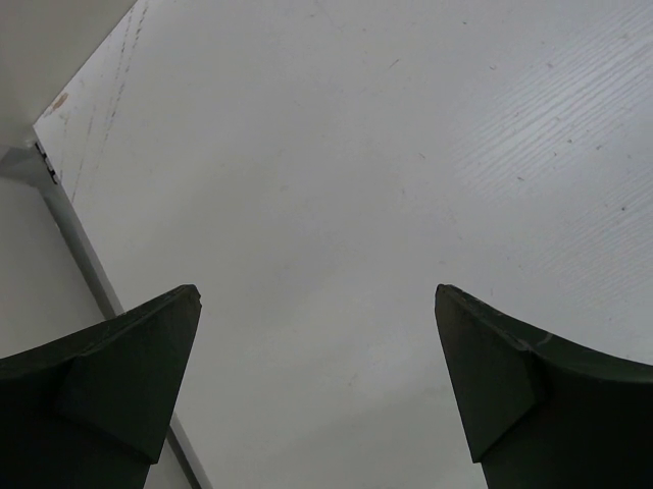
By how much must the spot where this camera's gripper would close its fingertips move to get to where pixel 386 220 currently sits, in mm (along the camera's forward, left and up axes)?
(202, -56, 42)

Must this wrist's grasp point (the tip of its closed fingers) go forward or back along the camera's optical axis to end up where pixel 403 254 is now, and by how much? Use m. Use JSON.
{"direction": "forward", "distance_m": 0.196}

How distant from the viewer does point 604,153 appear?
29.2cm

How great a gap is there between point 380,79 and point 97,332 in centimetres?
32.6

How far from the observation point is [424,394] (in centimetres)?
33.9

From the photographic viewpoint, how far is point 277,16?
391mm

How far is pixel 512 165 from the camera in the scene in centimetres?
31.5

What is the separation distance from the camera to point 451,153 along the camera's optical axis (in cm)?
33.2

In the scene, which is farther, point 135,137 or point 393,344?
point 135,137

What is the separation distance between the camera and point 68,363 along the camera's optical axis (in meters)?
0.08

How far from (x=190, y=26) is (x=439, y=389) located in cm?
44.5

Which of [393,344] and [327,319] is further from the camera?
[327,319]

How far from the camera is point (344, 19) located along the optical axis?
36.6 centimetres

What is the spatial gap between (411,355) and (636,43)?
289mm

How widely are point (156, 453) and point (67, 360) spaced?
0.172ft

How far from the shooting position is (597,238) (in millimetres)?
294

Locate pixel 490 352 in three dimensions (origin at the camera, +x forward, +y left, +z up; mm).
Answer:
(98, -40, -25)

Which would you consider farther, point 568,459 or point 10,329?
point 10,329

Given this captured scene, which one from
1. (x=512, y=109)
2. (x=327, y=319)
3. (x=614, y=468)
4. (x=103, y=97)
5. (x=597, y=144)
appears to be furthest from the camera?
(x=103, y=97)

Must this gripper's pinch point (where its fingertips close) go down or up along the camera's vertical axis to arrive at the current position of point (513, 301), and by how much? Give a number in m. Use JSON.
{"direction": "down", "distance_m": 0.024}

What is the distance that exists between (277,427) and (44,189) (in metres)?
0.51

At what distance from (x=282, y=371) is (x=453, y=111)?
0.28m

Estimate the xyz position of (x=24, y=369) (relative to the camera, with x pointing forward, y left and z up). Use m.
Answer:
(0.073, 0.057, -0.022)

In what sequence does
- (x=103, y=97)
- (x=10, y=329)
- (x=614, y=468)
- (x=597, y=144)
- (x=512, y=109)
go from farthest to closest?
(x=103, y=97) → (x=10, y=329) → (x=512, y=109) → (x=597, y=144) → (x=614, y=468)

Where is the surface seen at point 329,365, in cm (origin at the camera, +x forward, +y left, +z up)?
(37.0, 0.0, -10.7)

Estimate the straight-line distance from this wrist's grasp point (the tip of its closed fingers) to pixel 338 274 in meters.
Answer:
0.22

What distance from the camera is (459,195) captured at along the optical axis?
0.33 metres
